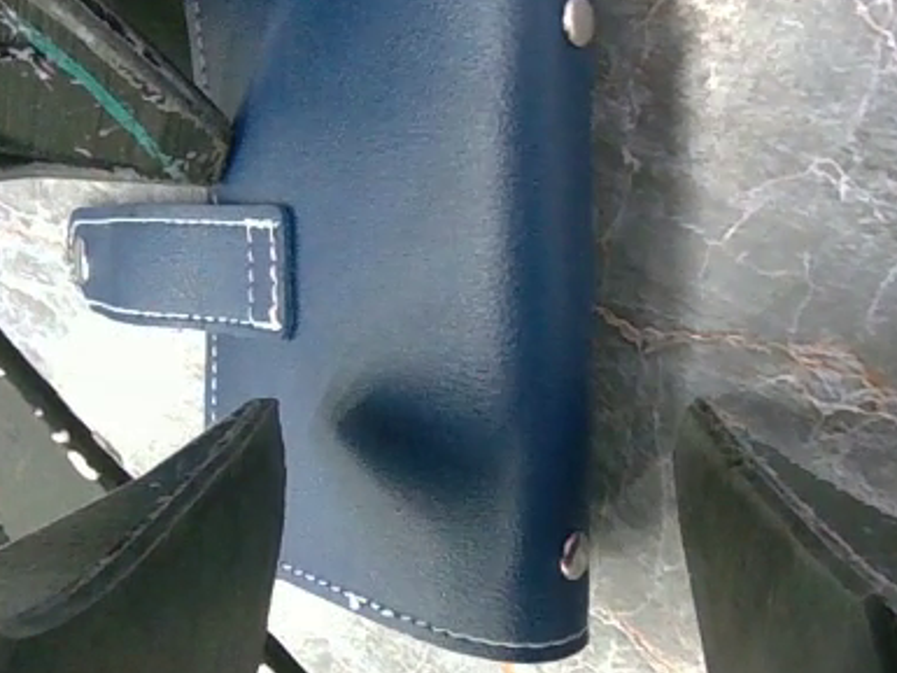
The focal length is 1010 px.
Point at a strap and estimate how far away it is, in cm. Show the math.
Location: (178, 264)
Endpoints: (179, 326), (183, 203)
Size in the image = √((183 - 179)² + (326 - 203)²) = 123 px
Actual size ≈ 2.2 cm
Distance from the camera = focal length × actual size / size in the image = 1010 × 2.2 / 123 = 18.1 cm
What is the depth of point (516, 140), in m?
0.133
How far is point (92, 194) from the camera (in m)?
0.212
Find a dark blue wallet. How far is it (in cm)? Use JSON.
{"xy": [376, 271], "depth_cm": 15.0}
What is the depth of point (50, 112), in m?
0.151
